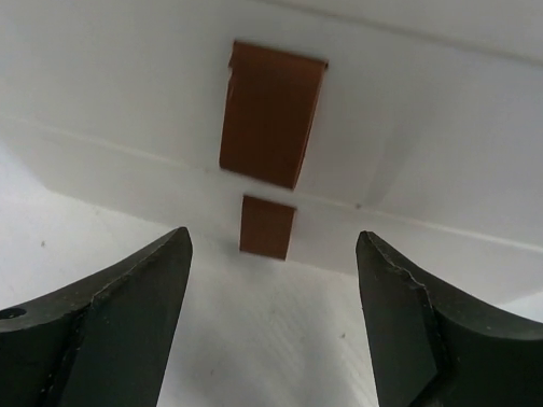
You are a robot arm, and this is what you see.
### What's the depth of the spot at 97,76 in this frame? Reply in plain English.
That's 4.7 inches.

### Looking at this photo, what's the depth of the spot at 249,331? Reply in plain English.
It's about 7.7 inches away.

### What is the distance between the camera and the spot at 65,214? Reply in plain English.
I'd say 8.4 inches.

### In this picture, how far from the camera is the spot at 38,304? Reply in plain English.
Depth: 3.4 inches.

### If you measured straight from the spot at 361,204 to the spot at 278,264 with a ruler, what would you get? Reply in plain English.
About 2.9 inches.

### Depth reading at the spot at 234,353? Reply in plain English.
Roughly 7.5 inches from the viewpoint.

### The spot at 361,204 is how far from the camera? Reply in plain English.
5.5 inches, roughly.

